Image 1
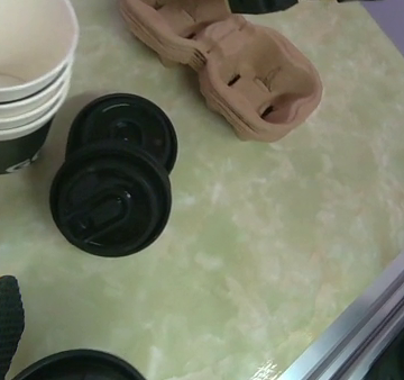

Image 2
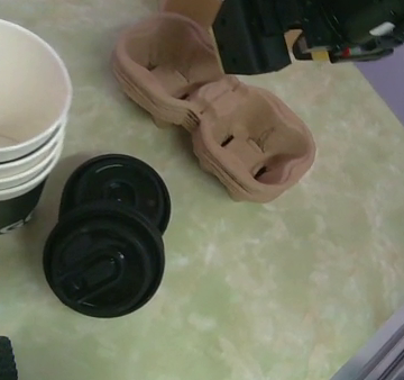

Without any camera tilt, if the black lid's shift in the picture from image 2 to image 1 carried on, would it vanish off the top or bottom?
top
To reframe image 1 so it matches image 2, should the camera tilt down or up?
up
